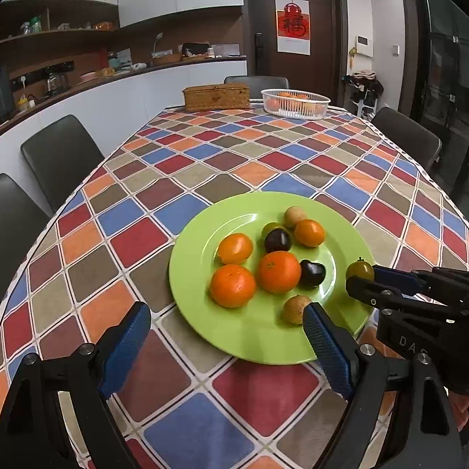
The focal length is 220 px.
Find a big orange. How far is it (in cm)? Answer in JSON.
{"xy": [279, 271], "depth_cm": 18.9}
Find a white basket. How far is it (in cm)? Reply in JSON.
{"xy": [296, 104], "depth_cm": 62.2}
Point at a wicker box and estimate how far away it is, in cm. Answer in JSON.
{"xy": [217, 96], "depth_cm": 70.8}
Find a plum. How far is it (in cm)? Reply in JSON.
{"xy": [312, 273], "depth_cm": 19.9}
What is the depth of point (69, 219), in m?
0.329
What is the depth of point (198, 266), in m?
0.226
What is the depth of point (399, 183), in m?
0.355
